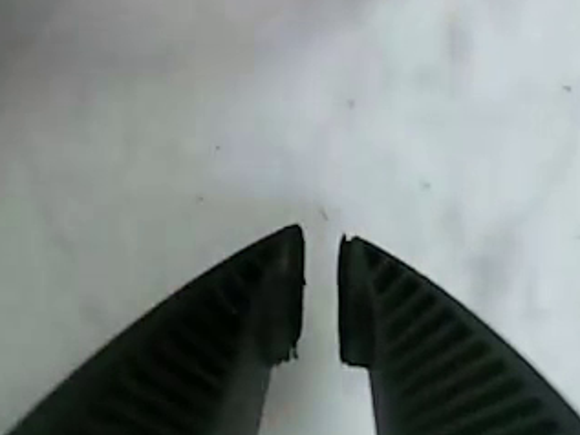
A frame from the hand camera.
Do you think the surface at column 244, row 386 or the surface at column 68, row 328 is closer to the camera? The surface at column 244, row 386
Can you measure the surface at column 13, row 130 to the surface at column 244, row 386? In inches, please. Approximately 2.8 inches
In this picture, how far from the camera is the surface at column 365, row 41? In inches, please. Approximately 5.8 inches
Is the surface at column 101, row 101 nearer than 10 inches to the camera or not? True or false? True
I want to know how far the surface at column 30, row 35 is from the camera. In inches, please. Approximately 6.1 inches
